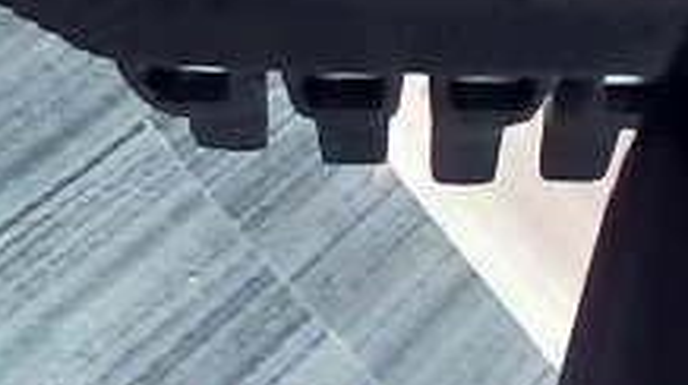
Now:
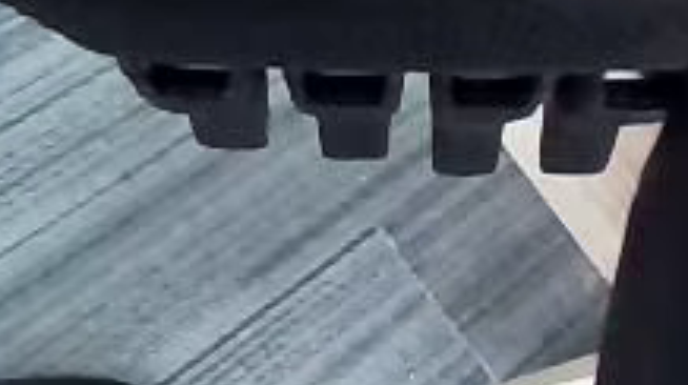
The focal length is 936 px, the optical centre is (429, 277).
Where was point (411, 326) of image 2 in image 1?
[191, 227]
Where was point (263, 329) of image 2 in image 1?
[21, 235]
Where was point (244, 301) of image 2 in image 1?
out of view
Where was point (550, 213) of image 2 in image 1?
hidden
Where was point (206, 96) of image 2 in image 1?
on the gripper
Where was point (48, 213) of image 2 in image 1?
out of view
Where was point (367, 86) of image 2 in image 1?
on the gripper
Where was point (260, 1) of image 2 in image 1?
on the gripper
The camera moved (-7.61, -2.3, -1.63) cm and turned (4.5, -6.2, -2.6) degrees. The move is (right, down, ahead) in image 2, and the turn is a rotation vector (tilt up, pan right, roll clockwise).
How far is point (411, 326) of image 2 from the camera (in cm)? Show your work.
Same point in image 1: (191, 227)
Lens distortion: small
Without the rotation = (191, 227) rotated by (-4.5, 6.2, 2.6) degrees = (297, 293)
Parallax in x = 297 - 411 = -114 px
Pixels from centre = 297 - 429 = -132 px
Depth = (focal length * move right - pixels from centre * move ahead) / parallax = (936 * (-7.61) - (-132) * (-1.63)) / (-114) = (-7122.96 - 215.16) / (-114) = -7338.12 / (-114) = 64.4 cm
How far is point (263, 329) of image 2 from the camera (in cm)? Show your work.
Same point in image 1: (21, 235)
Lens distortion: small
Without the rotation = (21, 235) rotated by (-4.5, 6.2, 2.6) degrees = (137, 293)
Parallax in x = 137 - 263 = -126 px
Pixels from centre = 137 - 429 = -292 px
Depth = (focal length * move right - pixels from centre * move ahead) / parallax = (936 * (-7.61) - (-292) * (-1.63)) / (-126) = (-7122.96 - 475.96) / (-126) = -7598.92 / (-126) = 60.3 cm
